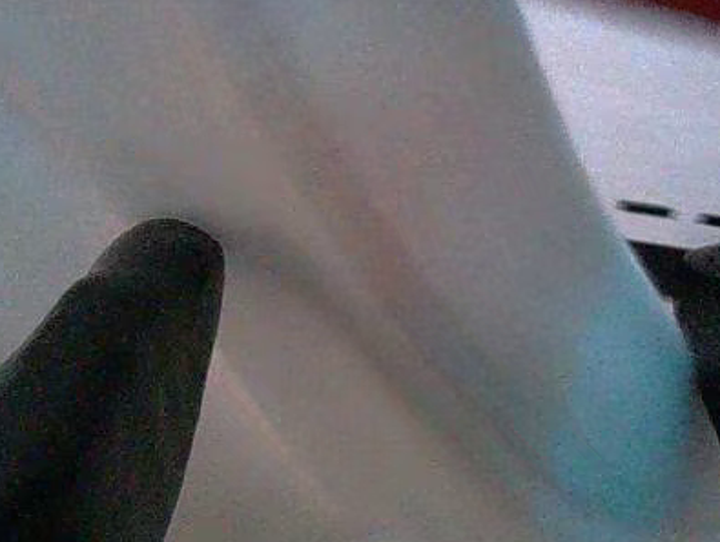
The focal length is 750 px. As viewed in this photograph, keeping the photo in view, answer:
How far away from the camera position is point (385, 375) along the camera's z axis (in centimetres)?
9.9

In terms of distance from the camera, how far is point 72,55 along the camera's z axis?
9.0cm

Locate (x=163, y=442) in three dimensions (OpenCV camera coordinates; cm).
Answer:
(-1.9, 1.6, 7.3)

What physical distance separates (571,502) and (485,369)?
0.061ft

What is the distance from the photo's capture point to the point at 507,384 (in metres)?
0.090

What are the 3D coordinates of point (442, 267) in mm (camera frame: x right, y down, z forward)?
(9, 0, 82)

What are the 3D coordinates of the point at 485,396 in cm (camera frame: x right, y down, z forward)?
(1.6, 1.5, 9.2)

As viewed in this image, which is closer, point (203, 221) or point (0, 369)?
point (0, 369)

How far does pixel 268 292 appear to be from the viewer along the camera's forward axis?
0.318ft

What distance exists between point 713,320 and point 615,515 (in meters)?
0.026

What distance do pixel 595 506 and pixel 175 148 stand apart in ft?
0.215

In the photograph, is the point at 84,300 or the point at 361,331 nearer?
the point at 84,300

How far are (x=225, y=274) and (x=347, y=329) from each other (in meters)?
0.017

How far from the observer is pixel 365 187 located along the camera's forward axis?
0.088 metres

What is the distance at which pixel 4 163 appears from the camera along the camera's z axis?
0.097 meters

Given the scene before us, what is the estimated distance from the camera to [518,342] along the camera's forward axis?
8.7 cm

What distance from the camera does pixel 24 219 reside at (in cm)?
10.1

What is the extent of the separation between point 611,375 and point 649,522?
18 mm

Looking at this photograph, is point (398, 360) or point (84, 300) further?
point (398, 360)

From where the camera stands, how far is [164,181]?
0.091m
